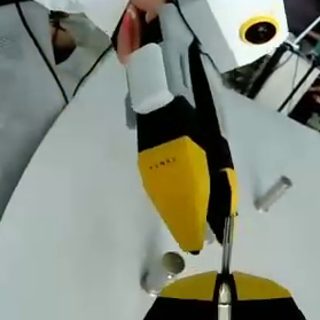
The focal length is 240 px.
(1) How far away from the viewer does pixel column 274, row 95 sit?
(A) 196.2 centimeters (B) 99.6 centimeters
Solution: (A)
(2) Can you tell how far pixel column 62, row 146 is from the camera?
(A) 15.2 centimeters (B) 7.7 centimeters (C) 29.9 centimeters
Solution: (C)
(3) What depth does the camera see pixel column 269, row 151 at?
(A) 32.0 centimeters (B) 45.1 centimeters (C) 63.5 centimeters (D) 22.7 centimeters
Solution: (B)
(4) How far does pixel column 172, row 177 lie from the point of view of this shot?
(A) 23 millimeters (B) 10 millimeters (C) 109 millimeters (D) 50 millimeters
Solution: (C)
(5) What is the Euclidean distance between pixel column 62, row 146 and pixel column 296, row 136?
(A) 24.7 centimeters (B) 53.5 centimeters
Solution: (B)
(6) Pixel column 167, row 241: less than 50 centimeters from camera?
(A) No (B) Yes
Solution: (B)
